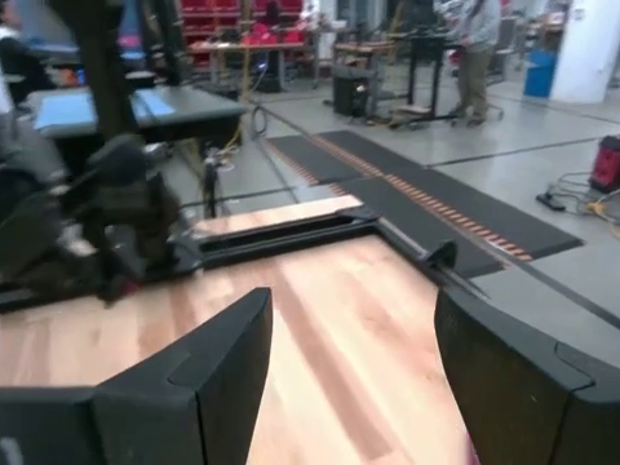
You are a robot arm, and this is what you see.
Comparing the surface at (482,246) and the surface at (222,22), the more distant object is the surface at (222,22).
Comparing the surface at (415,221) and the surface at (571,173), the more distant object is the surface at (571,173).
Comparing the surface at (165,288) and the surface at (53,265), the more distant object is the surface at (165,288).
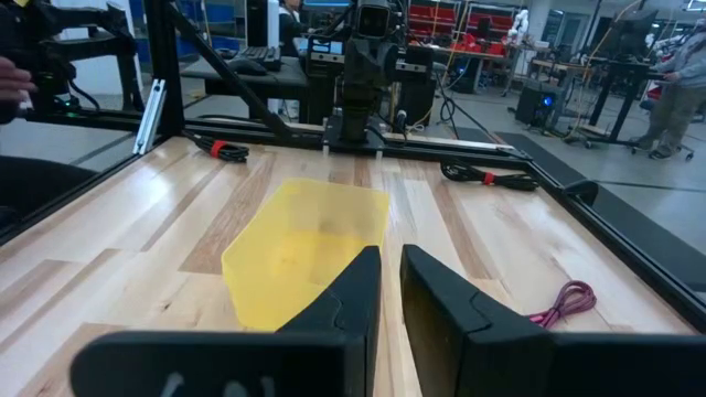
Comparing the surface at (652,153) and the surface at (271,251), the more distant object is the surface at (652,153).
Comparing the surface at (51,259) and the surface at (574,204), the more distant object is the surface at (574,204).
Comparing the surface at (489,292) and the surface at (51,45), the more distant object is the surface at (51,45).
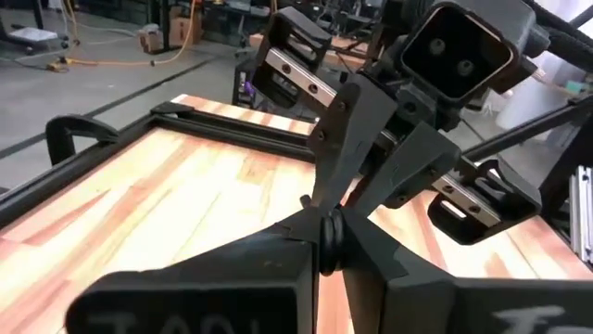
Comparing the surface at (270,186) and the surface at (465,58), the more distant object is the surface at (270,186).
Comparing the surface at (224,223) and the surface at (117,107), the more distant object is the surface at (117,107).
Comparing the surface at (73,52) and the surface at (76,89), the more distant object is the surface at (73,52).
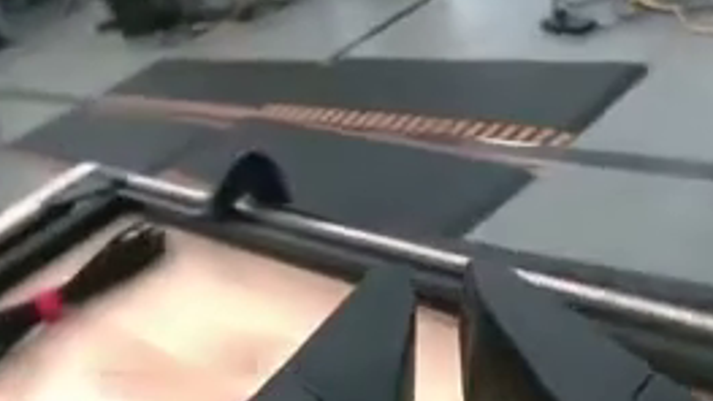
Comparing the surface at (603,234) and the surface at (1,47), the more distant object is the surface at (1,47).
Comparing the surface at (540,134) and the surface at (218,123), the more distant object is the surface at (218,123).
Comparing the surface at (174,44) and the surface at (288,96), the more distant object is the surface at (174,44).
